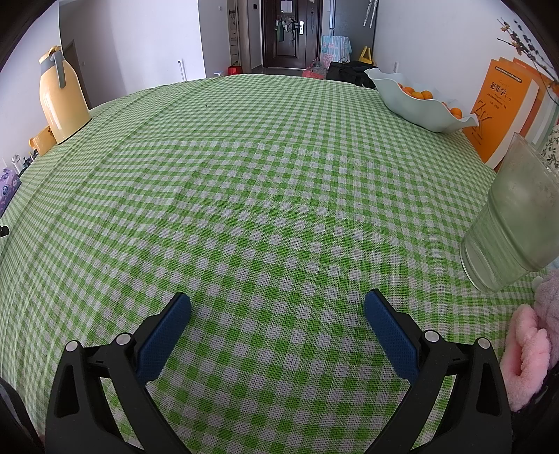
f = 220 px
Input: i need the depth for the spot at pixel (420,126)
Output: Around 26.9 cm.
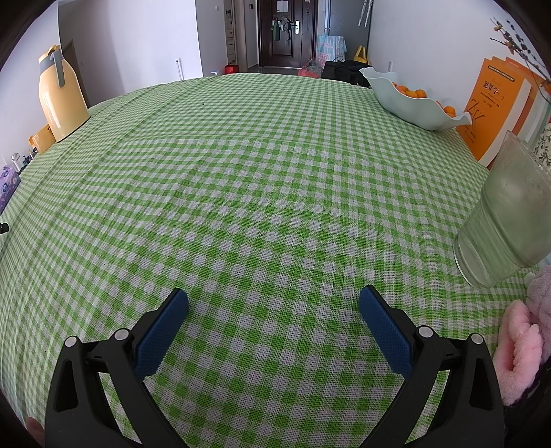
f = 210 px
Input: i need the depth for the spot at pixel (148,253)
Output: Around 13.4 cm.
